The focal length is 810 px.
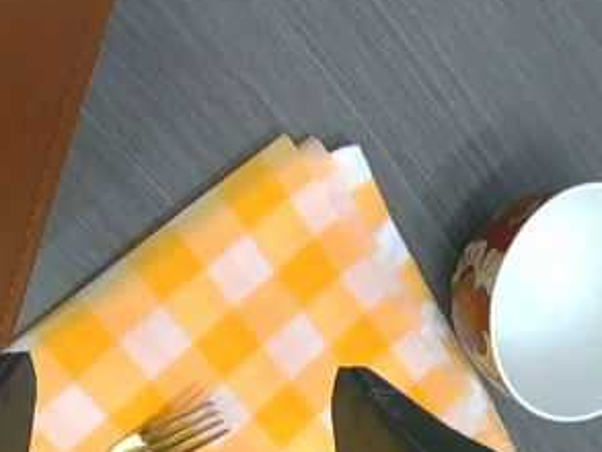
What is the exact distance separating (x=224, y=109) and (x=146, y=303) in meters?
0.10

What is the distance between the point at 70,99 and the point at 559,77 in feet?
0.97

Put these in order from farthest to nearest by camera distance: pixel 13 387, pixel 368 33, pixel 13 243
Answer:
pixel 368 33 → pixel 13 243 → pixel 13 387

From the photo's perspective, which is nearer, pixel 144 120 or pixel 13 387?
pixel 13 387

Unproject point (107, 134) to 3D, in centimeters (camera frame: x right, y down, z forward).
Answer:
(-8.5, -4.0, 35.1)

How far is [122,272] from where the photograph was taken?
1.160ft

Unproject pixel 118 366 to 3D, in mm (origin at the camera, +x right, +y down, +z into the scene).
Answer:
(-83, 64, 357)

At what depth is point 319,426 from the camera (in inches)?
16.13

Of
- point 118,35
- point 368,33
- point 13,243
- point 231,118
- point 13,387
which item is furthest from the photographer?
point 368,33

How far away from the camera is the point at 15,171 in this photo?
0.25 metres

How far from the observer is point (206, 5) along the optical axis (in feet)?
1.20

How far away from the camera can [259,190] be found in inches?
14.80

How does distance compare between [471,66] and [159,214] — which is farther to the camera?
[471,66]

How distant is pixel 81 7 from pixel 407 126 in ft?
0.68

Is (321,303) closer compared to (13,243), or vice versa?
(13,243)

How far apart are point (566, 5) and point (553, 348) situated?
0.18m

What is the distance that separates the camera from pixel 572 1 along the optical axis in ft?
1.50

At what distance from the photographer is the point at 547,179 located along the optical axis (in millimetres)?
464

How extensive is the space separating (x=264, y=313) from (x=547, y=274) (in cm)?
15.8

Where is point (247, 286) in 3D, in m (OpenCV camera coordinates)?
(-0.026, 0.029, 0.382)

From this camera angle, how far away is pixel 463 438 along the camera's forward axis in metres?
0.10

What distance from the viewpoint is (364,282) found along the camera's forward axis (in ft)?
1.35

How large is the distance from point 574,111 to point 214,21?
0.21 meters
